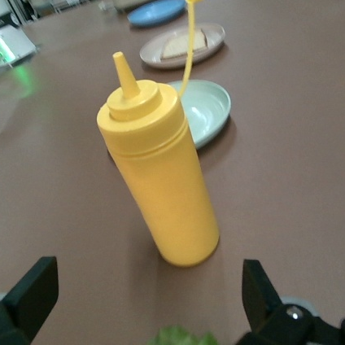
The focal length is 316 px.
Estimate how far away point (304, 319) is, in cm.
10.0
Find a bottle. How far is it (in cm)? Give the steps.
Position in the image: (156, 175)
Opposite edges: (117, 167), (196, 150)
Apparent span = √((196 − 117)² + (167 − 150)²) = 81 px
Real span ≈ 5.8 cm
Distance = focal length × real span / apparent span = 316 × 5.8 / 81 = 22.6 cm
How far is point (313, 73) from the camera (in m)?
0.504
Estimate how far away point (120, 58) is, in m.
0.195
